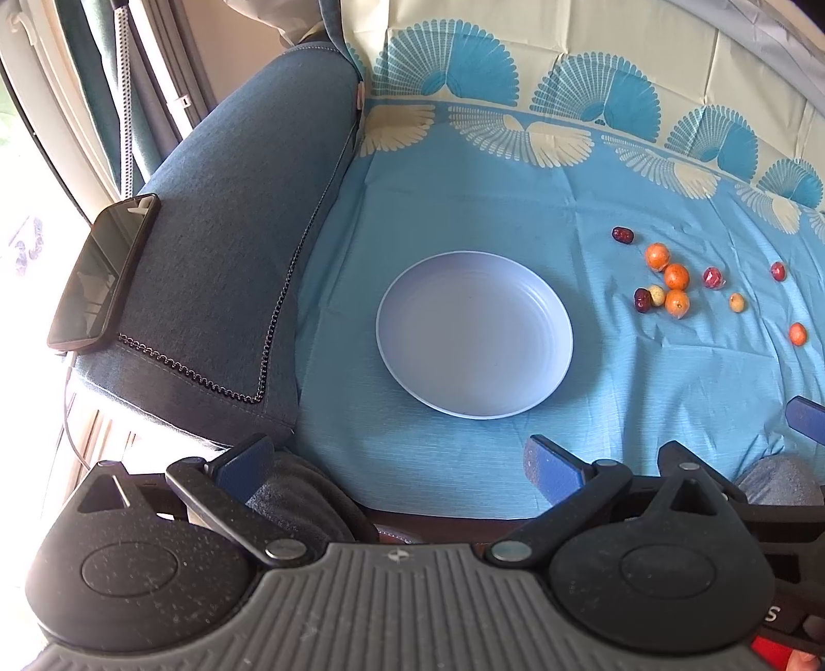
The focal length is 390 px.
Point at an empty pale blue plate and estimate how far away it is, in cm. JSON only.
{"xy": [475, 336], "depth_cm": 38.3}
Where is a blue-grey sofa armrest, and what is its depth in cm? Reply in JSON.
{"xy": [222, 217], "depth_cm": 30.2}
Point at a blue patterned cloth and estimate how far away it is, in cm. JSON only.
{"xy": [464, 207], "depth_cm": 49.4}
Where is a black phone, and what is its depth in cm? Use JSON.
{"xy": [101, 271], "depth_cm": 23.8}
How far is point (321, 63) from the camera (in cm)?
49.6
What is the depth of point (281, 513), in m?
0.25
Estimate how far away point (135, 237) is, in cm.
25.5
